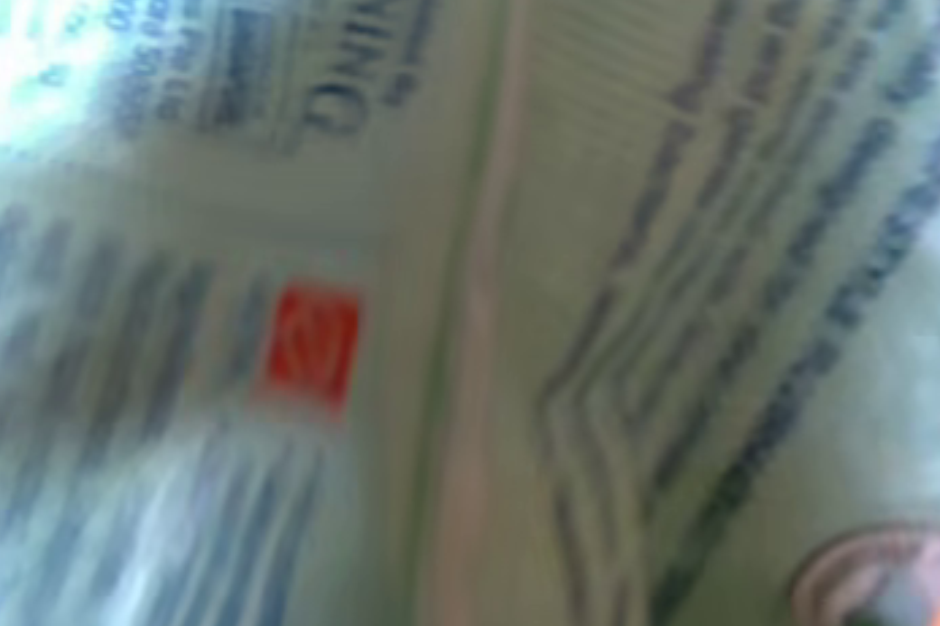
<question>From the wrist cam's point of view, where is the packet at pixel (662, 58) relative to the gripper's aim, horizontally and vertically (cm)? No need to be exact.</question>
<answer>5 cm right, then 3 cm up</answer>
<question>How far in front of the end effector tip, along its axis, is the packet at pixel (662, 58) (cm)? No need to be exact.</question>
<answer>7 cm</answer>
